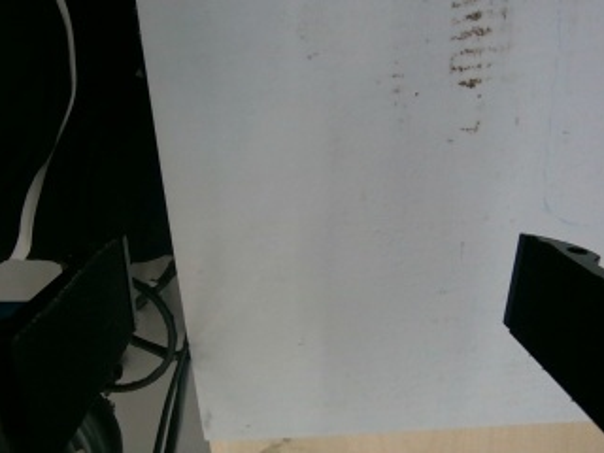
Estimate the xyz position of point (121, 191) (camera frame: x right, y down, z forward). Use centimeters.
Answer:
(-20.0, -3.9, 44.2)

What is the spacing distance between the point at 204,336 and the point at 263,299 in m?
0.06

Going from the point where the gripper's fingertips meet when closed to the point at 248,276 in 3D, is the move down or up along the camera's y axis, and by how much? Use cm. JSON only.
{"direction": "down", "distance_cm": 3.5}

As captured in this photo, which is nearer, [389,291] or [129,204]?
[389,291]

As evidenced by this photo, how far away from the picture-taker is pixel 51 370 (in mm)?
64

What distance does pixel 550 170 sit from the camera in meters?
0.33

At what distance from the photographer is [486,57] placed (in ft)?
1.00

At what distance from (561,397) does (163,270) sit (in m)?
0.83

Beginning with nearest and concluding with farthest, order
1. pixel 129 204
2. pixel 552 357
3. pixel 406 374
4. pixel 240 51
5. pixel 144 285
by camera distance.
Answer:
1. pixel 552 357
2. pixel 240 51
3. pixel 406 374
4. pixel 129 204
5. pixel 144 285

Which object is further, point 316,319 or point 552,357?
point 316,319

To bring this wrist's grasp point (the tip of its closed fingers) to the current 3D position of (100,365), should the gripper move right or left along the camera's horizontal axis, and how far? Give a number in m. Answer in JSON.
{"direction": "left", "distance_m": 0.042}

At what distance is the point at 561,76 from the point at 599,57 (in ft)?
0.09

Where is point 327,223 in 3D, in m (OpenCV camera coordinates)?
(0.020, -0.002, 0.333)

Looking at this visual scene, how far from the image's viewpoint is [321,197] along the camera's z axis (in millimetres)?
327

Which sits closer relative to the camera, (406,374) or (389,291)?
(389,291)

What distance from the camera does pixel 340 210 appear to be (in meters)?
0.33

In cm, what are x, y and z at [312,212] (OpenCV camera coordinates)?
(0.8, -1.1, 33.0)

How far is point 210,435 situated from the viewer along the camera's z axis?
0.39m

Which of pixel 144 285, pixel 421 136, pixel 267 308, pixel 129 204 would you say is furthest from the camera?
pixel 144 285

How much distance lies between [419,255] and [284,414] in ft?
0.63

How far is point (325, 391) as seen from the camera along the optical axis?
0.38 m

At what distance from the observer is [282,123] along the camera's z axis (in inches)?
12.19

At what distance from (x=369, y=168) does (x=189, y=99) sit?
14.6 centimetres

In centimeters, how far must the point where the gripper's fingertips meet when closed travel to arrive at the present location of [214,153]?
22.1

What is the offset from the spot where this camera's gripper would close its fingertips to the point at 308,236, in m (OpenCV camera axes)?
(0.003, 0.002, 0.222)

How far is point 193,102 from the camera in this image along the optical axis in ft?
0.99

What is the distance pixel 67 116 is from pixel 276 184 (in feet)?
0.81
